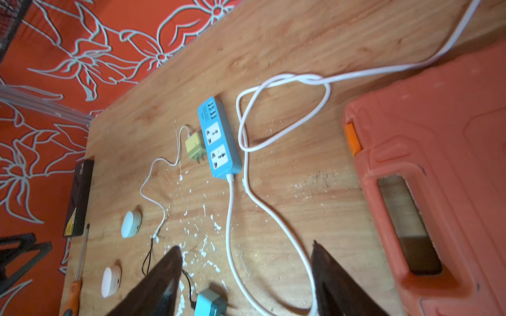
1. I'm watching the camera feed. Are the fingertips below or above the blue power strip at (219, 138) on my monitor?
Below
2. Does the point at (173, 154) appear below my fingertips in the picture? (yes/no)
No
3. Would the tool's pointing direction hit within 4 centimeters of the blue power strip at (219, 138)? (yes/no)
No
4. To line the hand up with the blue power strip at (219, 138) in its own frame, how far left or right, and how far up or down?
5.7 centimeters to the left and 3.8 centimeters down
